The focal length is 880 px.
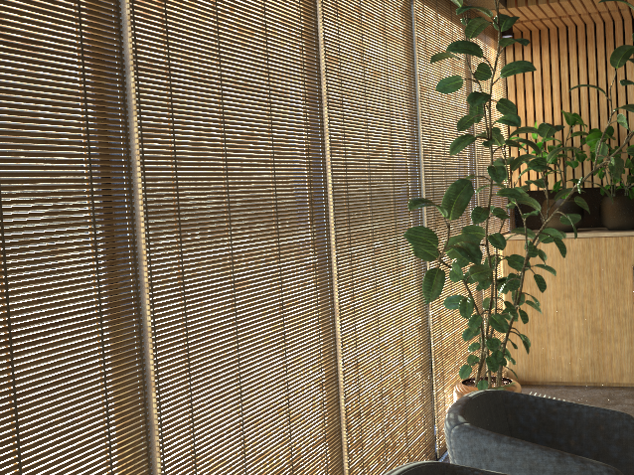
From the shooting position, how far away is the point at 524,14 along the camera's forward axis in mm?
7044

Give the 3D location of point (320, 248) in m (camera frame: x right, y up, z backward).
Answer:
(0.02, -0.05, -3.85)

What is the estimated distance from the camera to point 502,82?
7.70m

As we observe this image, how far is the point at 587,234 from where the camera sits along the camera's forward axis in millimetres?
7064

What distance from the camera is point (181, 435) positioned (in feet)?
9.16

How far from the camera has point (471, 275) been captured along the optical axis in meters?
5.25

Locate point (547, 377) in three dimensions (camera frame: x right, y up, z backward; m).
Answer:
(1.93, -1.17, -7.29)

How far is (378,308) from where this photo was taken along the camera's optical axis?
14.8ft

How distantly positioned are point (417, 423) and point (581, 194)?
3.64 meters

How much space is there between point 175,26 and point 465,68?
3.96 m

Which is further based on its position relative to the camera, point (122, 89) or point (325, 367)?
point (325, 367)

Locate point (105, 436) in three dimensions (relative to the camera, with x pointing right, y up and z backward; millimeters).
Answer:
(-575, -545, -2464)

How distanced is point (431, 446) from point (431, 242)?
1311 millimetres

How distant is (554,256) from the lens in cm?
720

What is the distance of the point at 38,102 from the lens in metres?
2.25

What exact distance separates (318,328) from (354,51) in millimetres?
1416

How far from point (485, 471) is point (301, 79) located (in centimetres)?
189

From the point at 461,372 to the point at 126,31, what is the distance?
357 cm

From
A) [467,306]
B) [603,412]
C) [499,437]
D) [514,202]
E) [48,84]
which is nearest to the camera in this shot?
[48,84]

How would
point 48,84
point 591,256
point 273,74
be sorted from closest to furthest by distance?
point 48,84
point 273,74
point 591,256

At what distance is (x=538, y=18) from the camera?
7.27 meters

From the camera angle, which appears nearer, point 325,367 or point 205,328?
point 205,328

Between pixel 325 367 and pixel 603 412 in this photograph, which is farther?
pixel 325 367
